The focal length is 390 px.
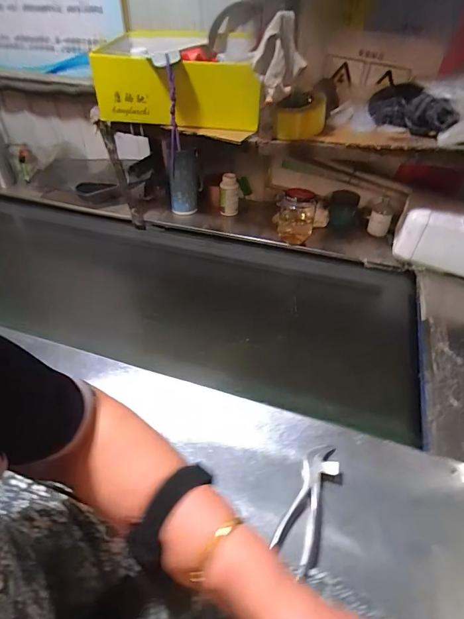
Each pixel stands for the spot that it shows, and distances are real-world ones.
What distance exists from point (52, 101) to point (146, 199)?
374mm

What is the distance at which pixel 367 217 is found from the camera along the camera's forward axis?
40.32 inches

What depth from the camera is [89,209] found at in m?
1.062

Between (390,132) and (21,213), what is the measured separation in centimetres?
97.8

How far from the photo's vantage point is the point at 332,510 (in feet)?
1.561

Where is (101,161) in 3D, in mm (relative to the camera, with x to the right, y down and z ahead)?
(-402, -454, 1181)

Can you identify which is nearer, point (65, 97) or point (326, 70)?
point (326, 70)

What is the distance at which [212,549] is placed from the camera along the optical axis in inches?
10.58

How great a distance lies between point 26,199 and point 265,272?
77.2cm

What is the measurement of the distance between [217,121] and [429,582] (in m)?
1.022

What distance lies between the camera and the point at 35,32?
97.5 cm

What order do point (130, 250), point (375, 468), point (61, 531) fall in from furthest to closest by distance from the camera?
1. point (130, 250)
2. point (375, 468)
3. point (61, 531)

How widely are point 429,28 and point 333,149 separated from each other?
35.3 centimetres

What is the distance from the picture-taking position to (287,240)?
99.5cm

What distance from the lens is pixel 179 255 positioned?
38.89 inches

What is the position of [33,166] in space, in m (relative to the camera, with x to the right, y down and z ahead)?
(-0.602, -0.434, 1.169)

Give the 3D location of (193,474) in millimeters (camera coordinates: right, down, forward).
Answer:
(-31, 132, 308)

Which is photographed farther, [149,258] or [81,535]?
[149,258]

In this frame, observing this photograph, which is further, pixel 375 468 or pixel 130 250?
pixel 130 250

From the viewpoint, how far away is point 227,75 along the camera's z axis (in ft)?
2.539

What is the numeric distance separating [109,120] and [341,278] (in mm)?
620

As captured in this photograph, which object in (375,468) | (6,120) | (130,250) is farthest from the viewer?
(6,120)

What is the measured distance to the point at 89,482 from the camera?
0.302 meters
